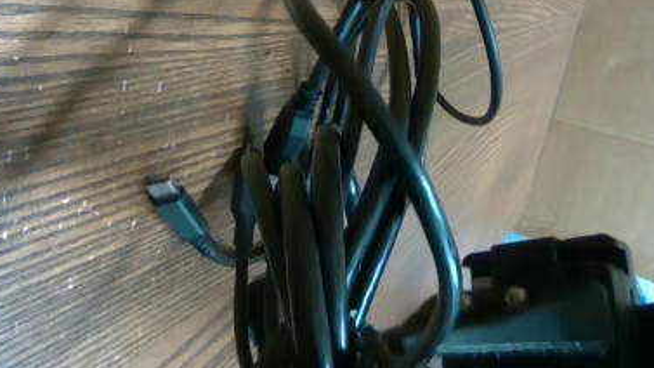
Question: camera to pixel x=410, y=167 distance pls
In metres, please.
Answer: About 0.106m from the camera.

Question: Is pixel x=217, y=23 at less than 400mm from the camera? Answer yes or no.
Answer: Yes.

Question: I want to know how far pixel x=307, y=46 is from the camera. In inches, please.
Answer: That's 8.8in.

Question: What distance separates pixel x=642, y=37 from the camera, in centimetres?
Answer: Depth: 81.1cm.

